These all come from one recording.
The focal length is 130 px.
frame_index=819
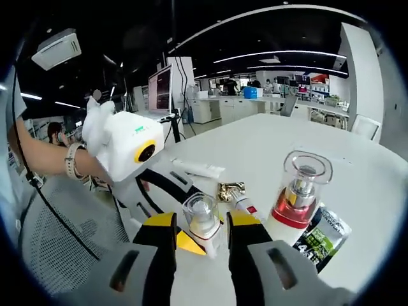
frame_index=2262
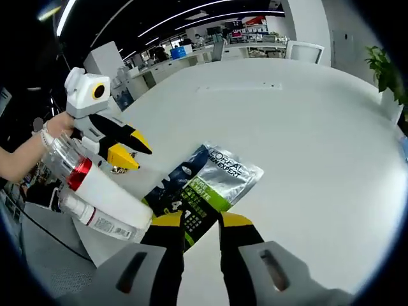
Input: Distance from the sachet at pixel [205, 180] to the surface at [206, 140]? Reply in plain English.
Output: The segment joining the surface at [206, 140] and the sachet at pixel [205, 180] has a length of 92 mm.
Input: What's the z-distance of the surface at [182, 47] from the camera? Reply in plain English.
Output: Along the camera's viewing axis, the surface at [182, 47] is 2082 mm out.
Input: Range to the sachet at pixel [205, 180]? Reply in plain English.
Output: Along the camera's viewing axis, the sachet at pixel [205, 180] is 187 mm out.
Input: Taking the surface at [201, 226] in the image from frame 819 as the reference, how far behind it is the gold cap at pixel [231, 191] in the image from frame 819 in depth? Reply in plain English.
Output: Along the viewing axis, the gold cap at pixel [231, 191] in the image from frame 819 lies beyond the surface at [201, 226] in the image from frame 819 by 152 mm.
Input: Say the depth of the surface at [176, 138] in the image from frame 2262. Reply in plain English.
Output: Judging by eye, the surface at [176, 138] in the image from frame 2262 is 286 mm from the camera.
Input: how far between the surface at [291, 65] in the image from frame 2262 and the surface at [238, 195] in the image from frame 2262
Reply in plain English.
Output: From the surface at [291, 65] in the image from frame 2262 to the surface at [238, 195] in the image from frame 2262 it is 746 mm.
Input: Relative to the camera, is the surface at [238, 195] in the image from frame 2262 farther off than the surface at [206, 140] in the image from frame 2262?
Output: no
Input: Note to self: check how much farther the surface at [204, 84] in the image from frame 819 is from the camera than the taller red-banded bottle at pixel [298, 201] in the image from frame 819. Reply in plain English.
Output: From the camera, the surface at [204, 84] in the image from frame 819 is more distant than the taller red-banded bottle at pixel [298, 201] in the image from frame 819 by 5081 mm.
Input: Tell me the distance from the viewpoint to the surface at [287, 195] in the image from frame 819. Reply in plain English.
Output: In camera coordinates, the surface at [287, 195] in the image from frame 819 has a depth of 81 mm.
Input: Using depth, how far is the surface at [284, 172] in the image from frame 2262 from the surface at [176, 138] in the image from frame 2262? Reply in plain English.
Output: The vector from the surface at [284, 172] in the image from frame 2262 to the surface at [176, 138] in the image from frame 2262 has a length of 219 mm.
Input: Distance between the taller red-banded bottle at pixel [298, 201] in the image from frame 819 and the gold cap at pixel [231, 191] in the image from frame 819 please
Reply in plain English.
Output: The vector from the taller red-banded bottle at pixel [298, 201] in the image from frame 819 to the gold cap at pixel [231, 191] in the image from frame 819 has a length of 197 mm.
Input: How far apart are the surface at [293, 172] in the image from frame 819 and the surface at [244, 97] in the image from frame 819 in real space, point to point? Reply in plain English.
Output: Going straight from the surface at [293, 172] in the image from frame 819 to the surface at [244, 97] in the image from frame 819 covers 2953 mm.
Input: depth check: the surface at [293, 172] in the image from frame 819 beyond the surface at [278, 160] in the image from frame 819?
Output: no
